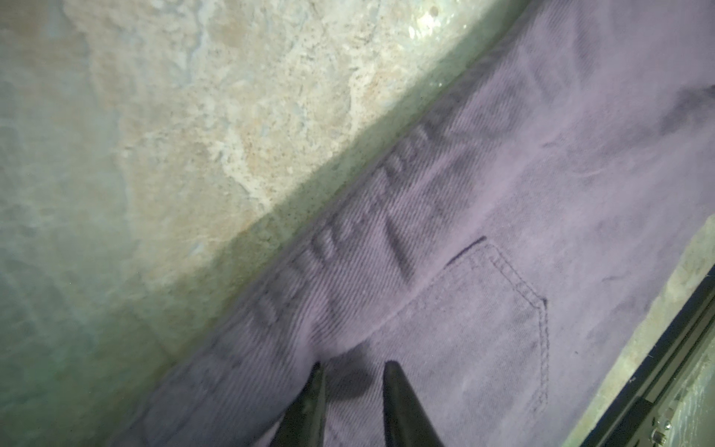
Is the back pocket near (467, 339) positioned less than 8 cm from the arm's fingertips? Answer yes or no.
yes
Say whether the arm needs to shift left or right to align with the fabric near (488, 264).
From what I can see, right.
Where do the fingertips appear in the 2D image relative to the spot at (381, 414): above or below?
In the 2D image, the fingertips are above the spot at (381, 414).
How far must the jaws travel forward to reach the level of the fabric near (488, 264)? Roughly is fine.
Approximately 3 cm.
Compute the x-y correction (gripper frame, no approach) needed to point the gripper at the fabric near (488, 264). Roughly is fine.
Move 6 cm right and 2 cm up.
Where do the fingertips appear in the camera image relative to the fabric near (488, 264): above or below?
In the camera image, the fingertips are below the fabric near (488, 264).
